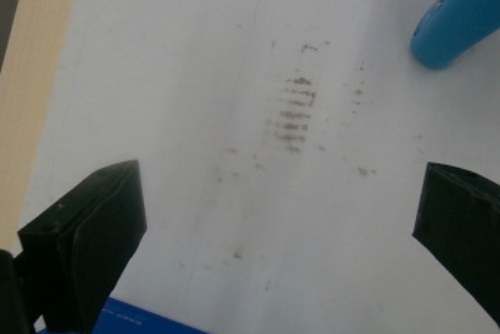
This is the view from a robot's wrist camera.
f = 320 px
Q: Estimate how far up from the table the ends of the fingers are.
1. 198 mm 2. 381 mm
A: 1
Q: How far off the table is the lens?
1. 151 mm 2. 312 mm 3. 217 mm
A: 2
